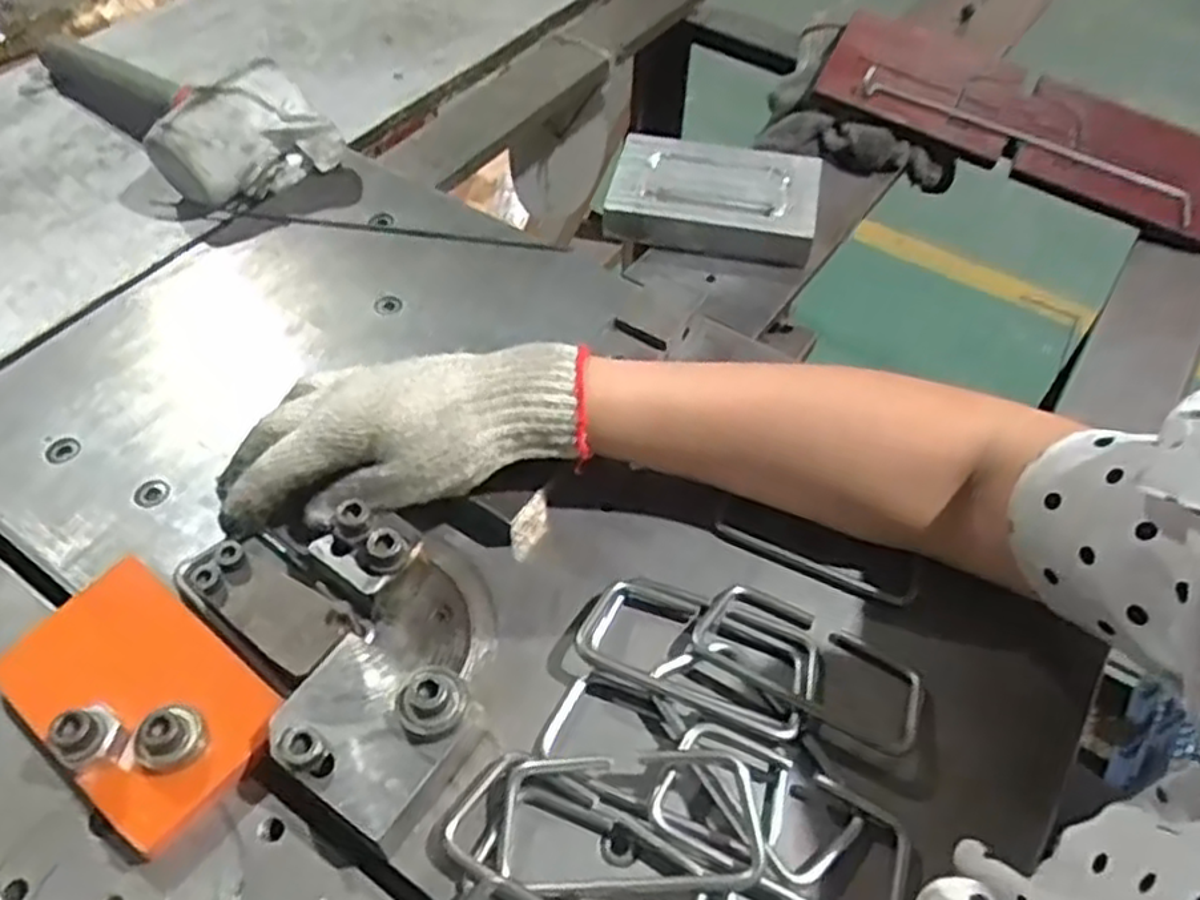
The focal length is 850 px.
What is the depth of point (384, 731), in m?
0.334
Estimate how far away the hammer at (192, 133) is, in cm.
65.1
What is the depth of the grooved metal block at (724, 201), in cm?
60.3
